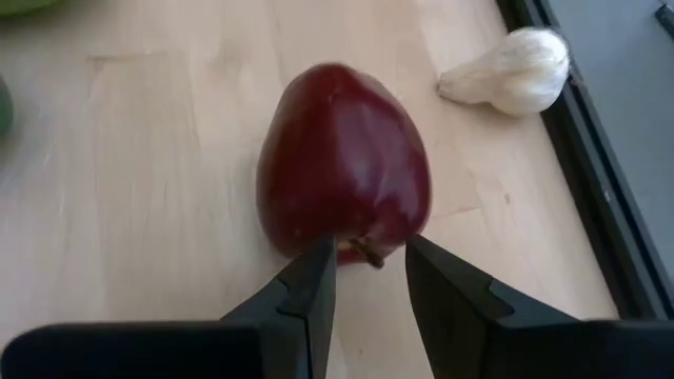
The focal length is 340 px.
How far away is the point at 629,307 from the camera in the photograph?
18.7 centimetres

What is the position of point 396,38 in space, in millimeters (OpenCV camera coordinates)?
(35, -95, 212)

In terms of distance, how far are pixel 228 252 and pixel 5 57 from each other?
140mm

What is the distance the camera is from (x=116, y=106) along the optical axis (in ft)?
0.541

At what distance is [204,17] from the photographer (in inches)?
7.42

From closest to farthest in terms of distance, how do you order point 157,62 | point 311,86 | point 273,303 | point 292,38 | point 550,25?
point 273,303, point 311,86, point 157,62, point 292,38, point 550,25

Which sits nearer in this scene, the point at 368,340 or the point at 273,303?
the point at 273,303

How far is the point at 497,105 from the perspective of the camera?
19.5 cm

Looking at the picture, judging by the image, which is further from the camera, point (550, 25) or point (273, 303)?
point (550, 25)

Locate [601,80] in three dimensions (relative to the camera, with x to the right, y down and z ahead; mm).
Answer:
(1144, -484, 1478)

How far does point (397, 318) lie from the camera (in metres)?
0.166

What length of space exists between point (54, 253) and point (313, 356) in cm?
13.6

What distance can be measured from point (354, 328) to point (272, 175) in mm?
85

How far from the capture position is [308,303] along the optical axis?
0.065 metres

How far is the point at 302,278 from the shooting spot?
7.4 centimetres

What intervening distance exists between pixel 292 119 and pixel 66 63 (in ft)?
0.419

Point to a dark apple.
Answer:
(344, 174)

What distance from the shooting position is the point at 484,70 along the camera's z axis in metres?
0.189
